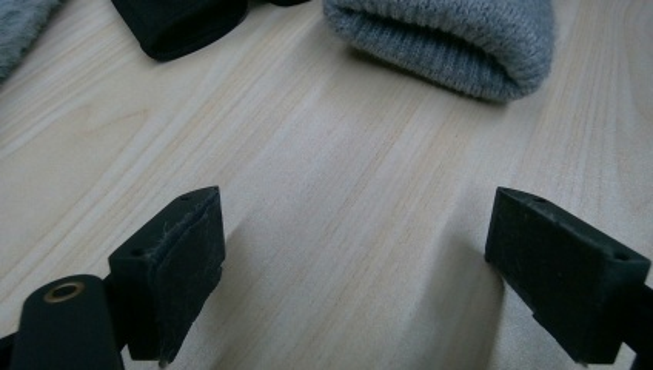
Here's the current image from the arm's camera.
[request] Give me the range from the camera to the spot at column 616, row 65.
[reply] Approx. 5.6 inches
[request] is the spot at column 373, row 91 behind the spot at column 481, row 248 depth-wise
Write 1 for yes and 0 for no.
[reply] 1
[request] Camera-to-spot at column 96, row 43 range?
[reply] Approx. 5.8 inches
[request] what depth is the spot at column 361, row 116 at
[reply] Approx. 5.1 inches
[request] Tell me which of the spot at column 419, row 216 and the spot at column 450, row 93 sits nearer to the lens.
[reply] The spot at column 419, row 216
